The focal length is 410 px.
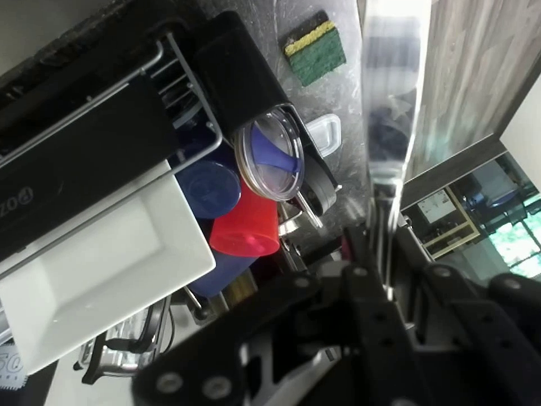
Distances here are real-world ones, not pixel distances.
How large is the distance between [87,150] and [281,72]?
288 mm

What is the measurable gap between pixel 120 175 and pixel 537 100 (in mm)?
4495

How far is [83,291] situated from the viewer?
1.167 ft

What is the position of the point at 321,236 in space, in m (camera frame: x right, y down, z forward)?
(0.188, 0.123, 1.504)

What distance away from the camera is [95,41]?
1.295 ft

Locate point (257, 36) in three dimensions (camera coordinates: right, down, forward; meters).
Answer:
(-0.015, -0.194, 0.486)

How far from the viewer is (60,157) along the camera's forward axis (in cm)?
37.3

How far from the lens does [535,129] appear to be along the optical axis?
408.7 centimetres

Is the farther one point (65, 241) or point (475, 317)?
point (65, 241)

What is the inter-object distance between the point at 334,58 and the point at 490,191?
5.69 m

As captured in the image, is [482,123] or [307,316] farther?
[482,123]

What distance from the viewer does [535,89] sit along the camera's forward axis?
3.73 m

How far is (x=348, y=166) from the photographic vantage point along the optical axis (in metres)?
0.99

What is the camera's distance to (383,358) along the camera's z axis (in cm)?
8.0

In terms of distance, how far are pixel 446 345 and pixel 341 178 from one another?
96.6 centimetres

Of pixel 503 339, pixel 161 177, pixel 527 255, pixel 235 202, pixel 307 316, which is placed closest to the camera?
pixel 503 339

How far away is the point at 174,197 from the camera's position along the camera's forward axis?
13.29 inches

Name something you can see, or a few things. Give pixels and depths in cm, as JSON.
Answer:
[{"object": "black dish rack", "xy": [102, 147], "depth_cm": 36.3}, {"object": "black caddy", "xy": [239, 67], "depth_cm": 35.2}, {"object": "knife", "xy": [389, 130], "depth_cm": 14.6}]
